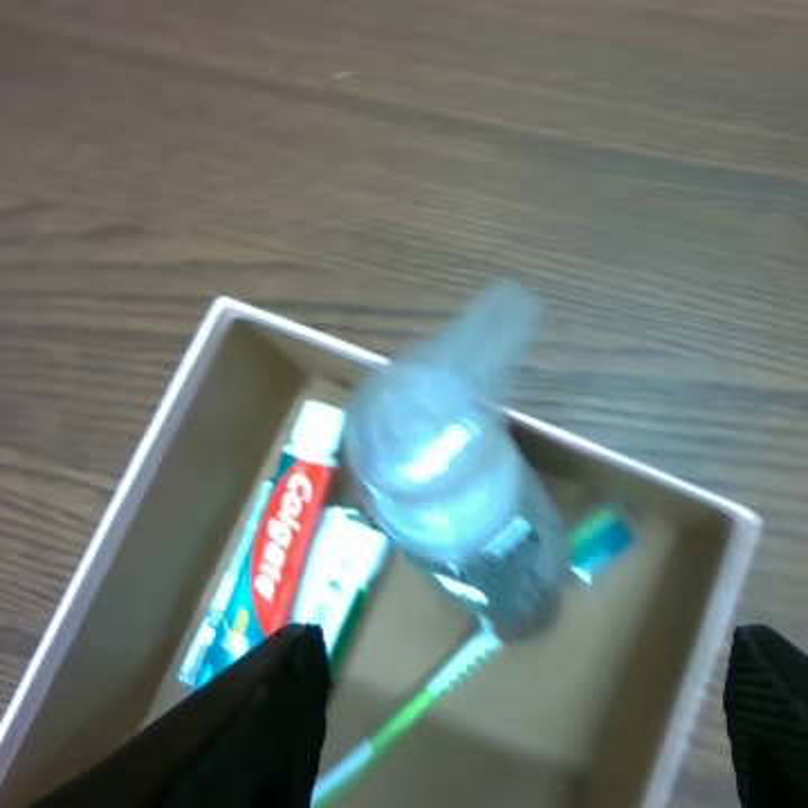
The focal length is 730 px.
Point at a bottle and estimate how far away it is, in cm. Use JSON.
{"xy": [463, 508], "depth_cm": 19.1}
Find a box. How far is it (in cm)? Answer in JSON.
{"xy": [562, 730], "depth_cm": 30.6}
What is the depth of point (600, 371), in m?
0.34
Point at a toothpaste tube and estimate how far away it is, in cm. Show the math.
Position in the image: (254, 598)
Opposite edges: (243, 538), (305, 565)
Size in pixels = sqrt((305 - 243)**2 + (565 - 538)**2) = 68 px
Physical size ~ 2.5 cm
Depth = focal length * physical size / size in pixels = 730 * 2.5 / 68 = 26.8 cm
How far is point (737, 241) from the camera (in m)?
0.35
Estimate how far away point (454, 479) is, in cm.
16.9
